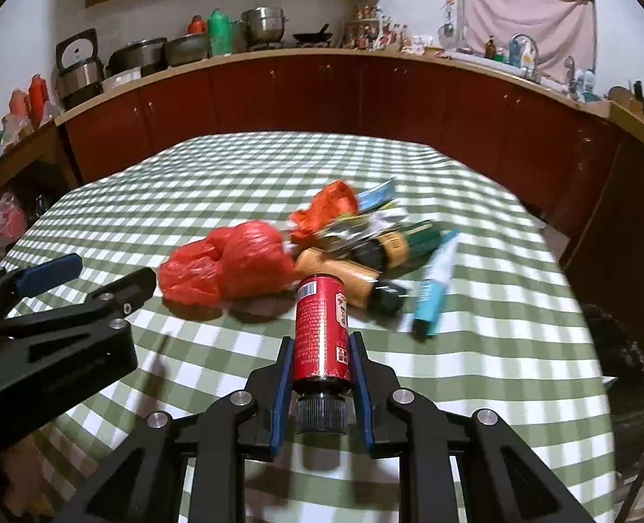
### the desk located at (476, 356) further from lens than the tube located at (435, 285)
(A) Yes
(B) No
B

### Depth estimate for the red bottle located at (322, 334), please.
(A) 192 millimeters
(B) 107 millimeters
B

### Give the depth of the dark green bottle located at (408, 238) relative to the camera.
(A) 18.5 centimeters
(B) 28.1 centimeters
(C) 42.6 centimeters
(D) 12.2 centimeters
A

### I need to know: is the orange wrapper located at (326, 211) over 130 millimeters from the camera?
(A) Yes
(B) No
A

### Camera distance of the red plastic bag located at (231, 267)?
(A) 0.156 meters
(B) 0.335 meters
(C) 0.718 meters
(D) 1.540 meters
A

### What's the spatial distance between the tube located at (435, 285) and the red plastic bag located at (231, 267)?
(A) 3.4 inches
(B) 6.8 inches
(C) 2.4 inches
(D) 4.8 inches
D

